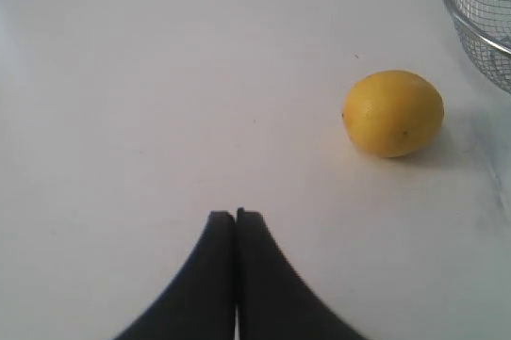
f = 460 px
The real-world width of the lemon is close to 6.0cm.
